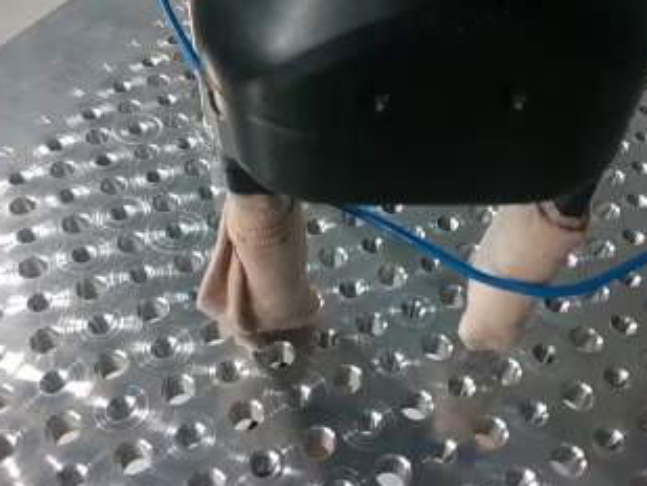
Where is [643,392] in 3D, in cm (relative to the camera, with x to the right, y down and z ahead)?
(8.9, 4.2, 17.2)

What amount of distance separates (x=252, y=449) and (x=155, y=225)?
8.6cm

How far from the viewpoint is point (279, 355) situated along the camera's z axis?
17.8cm

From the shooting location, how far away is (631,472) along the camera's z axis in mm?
156

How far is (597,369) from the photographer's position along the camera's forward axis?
17.6 cm

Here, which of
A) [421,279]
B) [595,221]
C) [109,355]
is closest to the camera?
[109,355]

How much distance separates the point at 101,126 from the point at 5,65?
60mm

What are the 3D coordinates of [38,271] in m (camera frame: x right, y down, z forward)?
(-0.085, 0.009, 0.196)

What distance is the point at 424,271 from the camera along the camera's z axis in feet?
0.66

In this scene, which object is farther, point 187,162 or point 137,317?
point 187,162

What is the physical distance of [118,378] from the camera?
0.563ft

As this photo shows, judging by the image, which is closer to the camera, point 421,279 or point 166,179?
point 421,279

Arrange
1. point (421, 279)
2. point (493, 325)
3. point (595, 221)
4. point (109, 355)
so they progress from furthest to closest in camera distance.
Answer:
point (595, 221), point (421, 279), point (109, 355), point (493, 325)

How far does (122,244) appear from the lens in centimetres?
20.5

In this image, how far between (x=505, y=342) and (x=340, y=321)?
1.92 inches

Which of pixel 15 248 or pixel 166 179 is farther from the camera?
pixel 166 179

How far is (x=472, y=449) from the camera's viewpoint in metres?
0.16

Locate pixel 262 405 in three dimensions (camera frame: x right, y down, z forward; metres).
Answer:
(-0.016, 0.043, 0.167)

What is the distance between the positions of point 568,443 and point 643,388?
1.20 inches

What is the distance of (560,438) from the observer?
16.2 cm

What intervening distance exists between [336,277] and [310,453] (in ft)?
0.19

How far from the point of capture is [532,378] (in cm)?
17.4

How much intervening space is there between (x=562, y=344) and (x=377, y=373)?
0.06m
